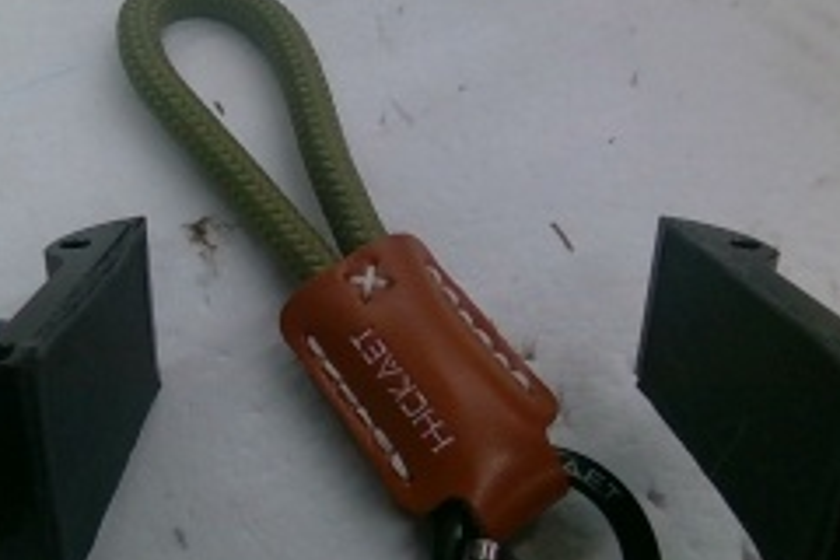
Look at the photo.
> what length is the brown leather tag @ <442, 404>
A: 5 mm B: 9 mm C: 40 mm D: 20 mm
C
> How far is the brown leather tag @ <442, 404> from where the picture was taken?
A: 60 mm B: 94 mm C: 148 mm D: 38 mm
B
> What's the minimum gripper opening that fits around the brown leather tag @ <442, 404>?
23 mm
